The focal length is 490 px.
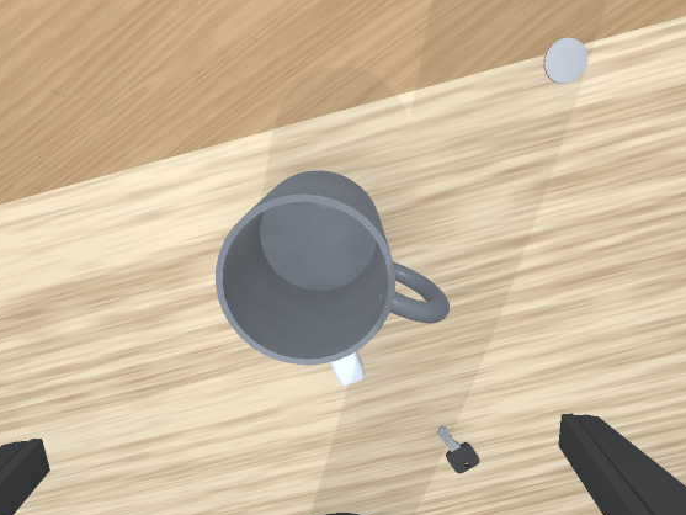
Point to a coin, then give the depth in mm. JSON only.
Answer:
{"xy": [565, 60], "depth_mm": 271}

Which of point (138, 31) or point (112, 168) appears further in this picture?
point (112, 168)

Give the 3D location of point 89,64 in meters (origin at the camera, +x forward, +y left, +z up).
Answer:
(0.278, 0.140, 0.107)

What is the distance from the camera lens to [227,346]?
32.2 cm

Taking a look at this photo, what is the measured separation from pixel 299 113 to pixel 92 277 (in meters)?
0.164

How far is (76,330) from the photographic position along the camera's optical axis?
320mm

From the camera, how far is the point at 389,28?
0.270 metres

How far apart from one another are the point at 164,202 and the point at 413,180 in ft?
0.489

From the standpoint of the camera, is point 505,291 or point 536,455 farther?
point 536,455

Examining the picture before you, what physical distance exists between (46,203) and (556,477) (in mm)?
384

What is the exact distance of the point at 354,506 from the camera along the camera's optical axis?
0.356 m

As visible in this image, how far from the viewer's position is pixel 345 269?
30.3 cm

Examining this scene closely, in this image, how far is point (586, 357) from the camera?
322 mm

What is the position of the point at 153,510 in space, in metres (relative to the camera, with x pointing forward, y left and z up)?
(0.358, 0.138, -0.184)

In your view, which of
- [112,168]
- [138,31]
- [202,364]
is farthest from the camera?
[202,364]

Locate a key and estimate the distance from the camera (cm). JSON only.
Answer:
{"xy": [458, 452], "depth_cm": 33.9}

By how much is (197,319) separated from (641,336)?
28.9 cm

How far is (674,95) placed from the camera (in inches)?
10.90

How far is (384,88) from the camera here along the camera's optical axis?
279mm

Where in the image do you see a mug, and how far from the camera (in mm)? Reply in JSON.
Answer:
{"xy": [315, 272], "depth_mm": 304}
